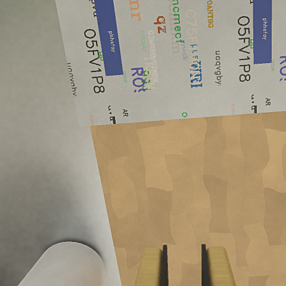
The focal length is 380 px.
### I'd like the distance from the camera to the spot at pixel (202, 156).
Around 0.326 metres.

### please estimate depth for the spot at pixel (285, 119)
Around 0.306 metres.

### Not the pixel distance, the real one: how far is the spot at pixel (22, 67) from the spot at pixel (135, 219)?
Around 0.164 metres.

